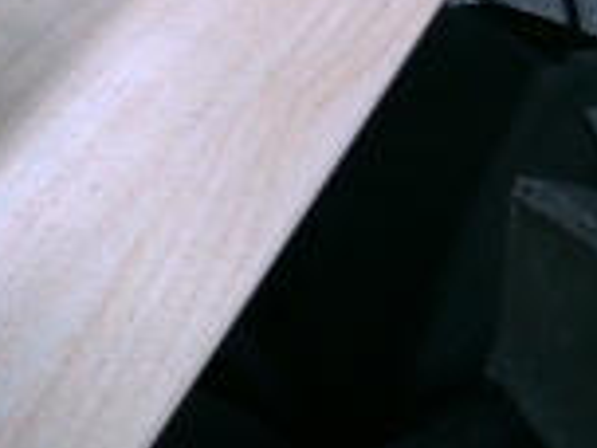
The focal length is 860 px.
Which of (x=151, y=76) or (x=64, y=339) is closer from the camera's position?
(x=64, y=339)

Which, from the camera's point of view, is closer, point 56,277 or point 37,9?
point 56,277

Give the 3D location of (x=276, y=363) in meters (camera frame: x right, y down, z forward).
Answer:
(-0.008, 0.045, 0.285)

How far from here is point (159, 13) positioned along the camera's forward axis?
14.7 centimetres

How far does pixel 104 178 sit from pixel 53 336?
26mm

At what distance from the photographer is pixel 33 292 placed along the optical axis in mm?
119

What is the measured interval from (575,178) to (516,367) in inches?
7.39

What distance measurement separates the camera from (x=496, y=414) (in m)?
0.239

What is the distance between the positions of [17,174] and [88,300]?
23 millimetres

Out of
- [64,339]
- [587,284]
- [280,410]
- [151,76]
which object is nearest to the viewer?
[587,284]

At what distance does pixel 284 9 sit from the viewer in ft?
0.505

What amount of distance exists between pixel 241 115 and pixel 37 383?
5.5 centimetres

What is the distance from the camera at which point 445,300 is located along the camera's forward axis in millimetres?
276

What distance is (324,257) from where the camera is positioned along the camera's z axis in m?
0.285

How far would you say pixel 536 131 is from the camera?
0.283 metres

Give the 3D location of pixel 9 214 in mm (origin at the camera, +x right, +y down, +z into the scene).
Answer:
(-43, -1, 123)

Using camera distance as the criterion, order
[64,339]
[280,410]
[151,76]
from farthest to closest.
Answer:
[280,410], [151,76], [64,339]

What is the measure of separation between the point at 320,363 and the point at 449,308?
0.043 meters

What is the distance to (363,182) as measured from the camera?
28.7 centimetres

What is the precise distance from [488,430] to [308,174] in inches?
4.81

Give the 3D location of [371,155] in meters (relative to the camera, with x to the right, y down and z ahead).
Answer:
(0.022, -0.023, 0.288)

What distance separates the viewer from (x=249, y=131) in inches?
5.53

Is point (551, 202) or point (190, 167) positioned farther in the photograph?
point (190, 167)
